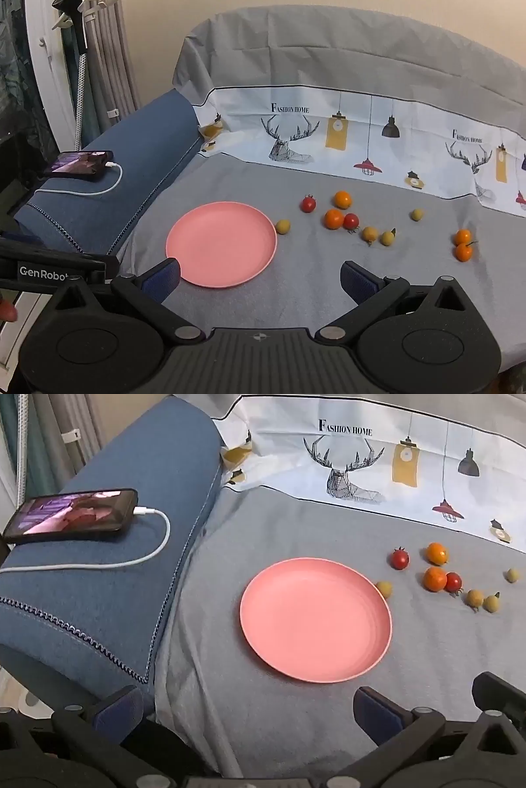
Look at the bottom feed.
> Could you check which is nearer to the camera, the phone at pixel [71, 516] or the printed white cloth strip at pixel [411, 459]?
phone
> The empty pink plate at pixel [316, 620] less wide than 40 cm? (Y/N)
Y.
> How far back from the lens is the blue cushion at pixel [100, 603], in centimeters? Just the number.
28.3
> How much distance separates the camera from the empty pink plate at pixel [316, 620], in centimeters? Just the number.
42.5
